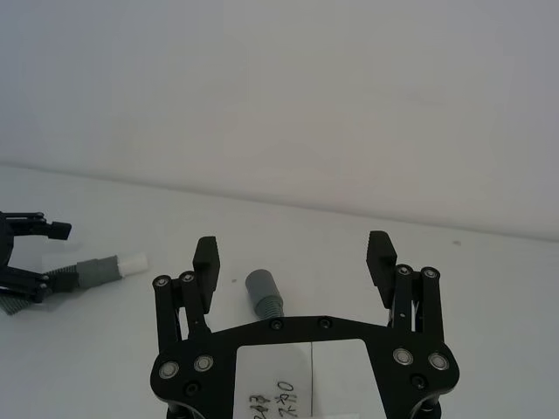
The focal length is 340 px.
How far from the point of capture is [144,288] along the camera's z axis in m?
0.346

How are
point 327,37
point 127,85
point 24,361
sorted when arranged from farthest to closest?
point 127,85
point 327,37
point 24,361

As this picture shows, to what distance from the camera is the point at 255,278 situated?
31.8 centimetres

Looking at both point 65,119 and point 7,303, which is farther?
point 65,119

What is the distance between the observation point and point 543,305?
34.7cm

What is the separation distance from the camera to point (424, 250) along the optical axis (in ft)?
1.336

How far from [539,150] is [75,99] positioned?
0.566 metres

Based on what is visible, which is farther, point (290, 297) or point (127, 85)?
point (127, 85)

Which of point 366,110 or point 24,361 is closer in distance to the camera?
point 24,361

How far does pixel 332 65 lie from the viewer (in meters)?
0.364

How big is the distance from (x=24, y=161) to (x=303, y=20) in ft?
1.534

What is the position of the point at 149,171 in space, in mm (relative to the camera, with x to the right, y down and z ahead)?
(-189, -54, 493)

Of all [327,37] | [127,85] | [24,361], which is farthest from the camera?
[127,85]

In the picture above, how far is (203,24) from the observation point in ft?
1.209

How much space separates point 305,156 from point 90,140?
30.5 centimetres

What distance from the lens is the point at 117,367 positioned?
0.908 ft

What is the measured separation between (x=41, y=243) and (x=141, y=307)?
0.166 metres

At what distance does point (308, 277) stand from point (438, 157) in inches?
8.05

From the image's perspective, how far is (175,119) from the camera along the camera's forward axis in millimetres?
439

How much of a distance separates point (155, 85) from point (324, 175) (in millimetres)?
237

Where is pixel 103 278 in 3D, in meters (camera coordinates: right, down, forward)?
(-0.179, 0.070, 0.343)

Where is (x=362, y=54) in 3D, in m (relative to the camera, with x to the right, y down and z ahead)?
(0.083, -0.160, 0.353)

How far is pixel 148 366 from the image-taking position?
0.914ft
